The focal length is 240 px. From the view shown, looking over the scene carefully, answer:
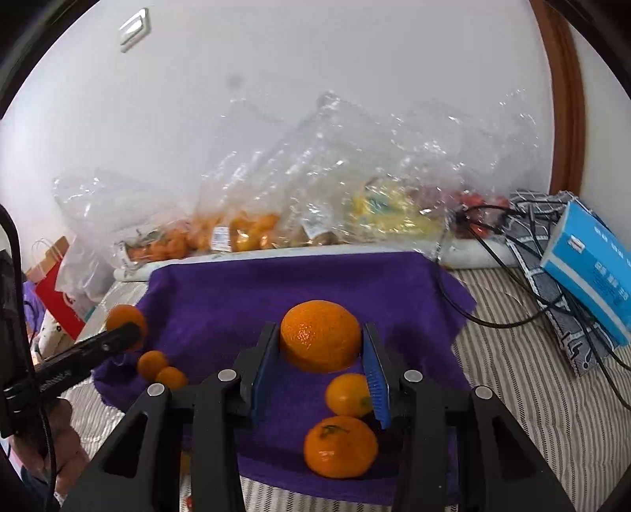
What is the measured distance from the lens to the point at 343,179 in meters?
0.296

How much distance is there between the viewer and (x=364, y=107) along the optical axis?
306 mm

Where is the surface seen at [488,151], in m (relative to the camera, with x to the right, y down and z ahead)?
(0.236, -0.163, 0.251)

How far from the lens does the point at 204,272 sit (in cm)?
29.0

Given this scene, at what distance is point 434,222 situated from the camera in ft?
0.709

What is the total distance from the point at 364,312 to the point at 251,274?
0.137 metres

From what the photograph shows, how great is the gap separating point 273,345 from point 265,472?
8.6 centimetres

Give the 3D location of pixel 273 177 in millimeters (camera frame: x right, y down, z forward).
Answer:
(-68, -132, 332)

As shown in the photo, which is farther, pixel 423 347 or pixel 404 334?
pixel 404 334

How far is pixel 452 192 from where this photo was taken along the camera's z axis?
0.227 m

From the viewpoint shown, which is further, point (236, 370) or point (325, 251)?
point (325, 251)

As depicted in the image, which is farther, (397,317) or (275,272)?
(275,272)

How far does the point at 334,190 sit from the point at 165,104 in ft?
1.207

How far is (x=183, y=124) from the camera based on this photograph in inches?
13.03

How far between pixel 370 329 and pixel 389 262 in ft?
0.447

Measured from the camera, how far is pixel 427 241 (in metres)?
0.230

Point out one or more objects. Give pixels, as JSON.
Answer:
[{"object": "red paper bag", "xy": [53, 294]}, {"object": "blue box", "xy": [591, 268]}]

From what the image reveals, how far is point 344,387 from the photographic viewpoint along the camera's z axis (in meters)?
0.142
